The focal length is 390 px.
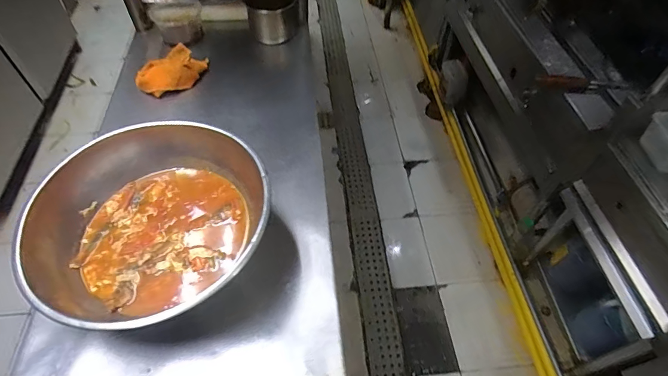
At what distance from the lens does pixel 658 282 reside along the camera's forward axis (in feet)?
2.748

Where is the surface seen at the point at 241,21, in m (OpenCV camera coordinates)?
(-0.235, -0.423, 0.970)

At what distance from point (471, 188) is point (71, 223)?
4.867ft

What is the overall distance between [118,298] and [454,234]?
1.317 metres

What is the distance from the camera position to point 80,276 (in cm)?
51.7

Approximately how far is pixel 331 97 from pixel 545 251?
126.6cm

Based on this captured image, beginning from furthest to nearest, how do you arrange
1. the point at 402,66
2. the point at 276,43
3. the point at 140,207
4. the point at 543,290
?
the point at 402,66 → the point at 543,290 → the point at 276,43 → the point at 140,207

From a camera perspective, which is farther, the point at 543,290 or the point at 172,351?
the point at 543,290

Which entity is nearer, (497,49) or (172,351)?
(172,351)

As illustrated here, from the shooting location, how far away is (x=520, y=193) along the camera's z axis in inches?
55.06

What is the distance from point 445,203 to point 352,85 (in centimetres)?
89.8

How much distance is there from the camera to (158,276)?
20.74 inches

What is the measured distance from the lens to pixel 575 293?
1.187m

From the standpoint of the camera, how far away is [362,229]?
159.8cm

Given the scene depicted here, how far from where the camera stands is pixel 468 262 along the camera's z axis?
150.2cm

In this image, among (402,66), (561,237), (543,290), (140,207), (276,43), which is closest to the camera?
(140,207)

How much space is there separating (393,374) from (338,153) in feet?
3.188

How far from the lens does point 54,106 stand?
73.27 inches

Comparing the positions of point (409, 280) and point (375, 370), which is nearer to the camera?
point (375, 370)

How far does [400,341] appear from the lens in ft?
4.499

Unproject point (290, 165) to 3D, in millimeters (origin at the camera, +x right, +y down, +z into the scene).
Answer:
(-79, -42, 692)

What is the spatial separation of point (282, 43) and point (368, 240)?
89.7 centimetres

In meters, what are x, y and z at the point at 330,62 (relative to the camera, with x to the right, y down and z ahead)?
(-0.021, -0.726, 2.227)
